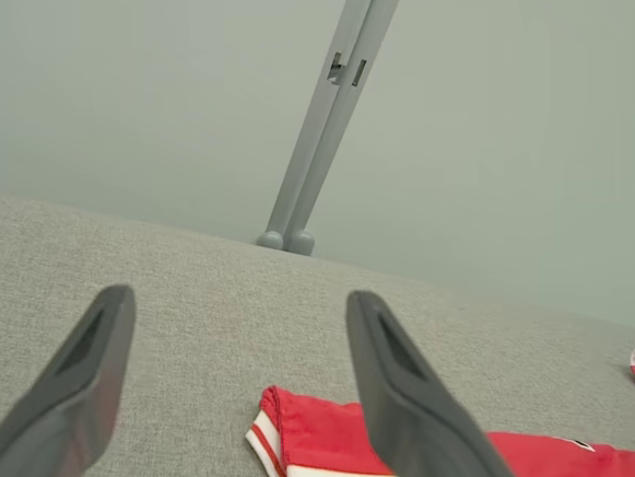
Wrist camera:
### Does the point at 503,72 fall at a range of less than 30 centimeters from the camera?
No

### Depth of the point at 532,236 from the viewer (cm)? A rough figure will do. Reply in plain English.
The distance from the camera to the point at 532,236 is 92 centimeters.

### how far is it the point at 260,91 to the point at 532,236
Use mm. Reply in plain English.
In the real scene, the point at 260,91 and the point at 532,236 are separated by 511 millimeters, point to point.

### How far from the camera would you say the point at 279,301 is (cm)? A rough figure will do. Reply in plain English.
From the viewpoint of this photo, the point at 279,301 is 37 centimeters away.

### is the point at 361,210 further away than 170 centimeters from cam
No

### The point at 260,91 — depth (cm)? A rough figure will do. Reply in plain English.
The distance from the camera to the point at 260,91 is 68 centimeters.

